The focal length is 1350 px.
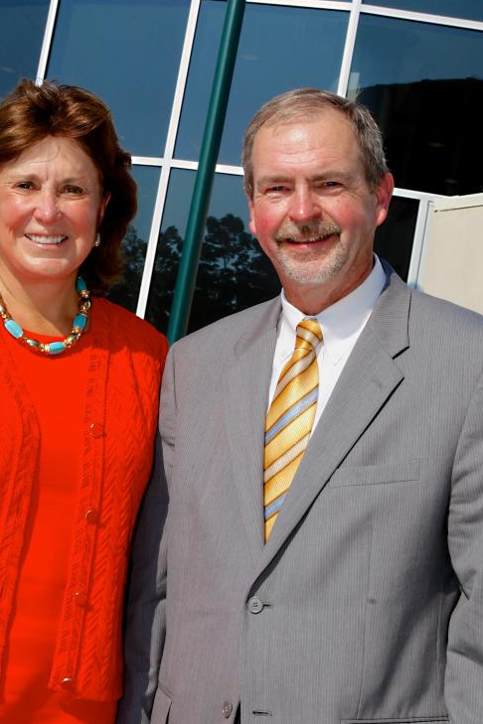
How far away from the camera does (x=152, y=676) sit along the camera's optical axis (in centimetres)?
285

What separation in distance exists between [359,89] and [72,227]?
9.87 metres

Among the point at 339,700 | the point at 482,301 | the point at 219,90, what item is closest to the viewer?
the point at 339,700

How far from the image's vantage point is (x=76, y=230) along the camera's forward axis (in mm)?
2902

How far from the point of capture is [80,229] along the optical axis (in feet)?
9.54

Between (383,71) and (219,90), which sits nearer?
(219,90)

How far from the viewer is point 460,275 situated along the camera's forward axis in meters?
11.4

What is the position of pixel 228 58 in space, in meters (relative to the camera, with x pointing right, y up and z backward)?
(-0.07, 1.62, -7.15)

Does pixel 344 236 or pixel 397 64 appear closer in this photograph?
pixel 344 236

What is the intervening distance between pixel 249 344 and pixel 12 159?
25.8 inches

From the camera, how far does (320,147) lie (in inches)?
107

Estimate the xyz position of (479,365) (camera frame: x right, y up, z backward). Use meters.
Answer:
(0.44, -0.01, -2.53)

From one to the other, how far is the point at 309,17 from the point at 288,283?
10.3 meters

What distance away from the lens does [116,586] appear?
9.33ft

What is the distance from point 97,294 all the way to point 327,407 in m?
0.79

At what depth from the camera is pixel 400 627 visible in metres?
2.48

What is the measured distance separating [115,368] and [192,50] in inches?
397

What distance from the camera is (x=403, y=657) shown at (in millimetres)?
2486

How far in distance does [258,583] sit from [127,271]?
9855mm

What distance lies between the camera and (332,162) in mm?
2727

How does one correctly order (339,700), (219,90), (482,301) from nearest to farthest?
(339,700) < (219,90) < (482,301)

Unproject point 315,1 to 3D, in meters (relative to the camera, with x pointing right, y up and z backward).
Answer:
(0.69, 3.37, -12.56)

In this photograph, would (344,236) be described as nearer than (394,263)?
Yes
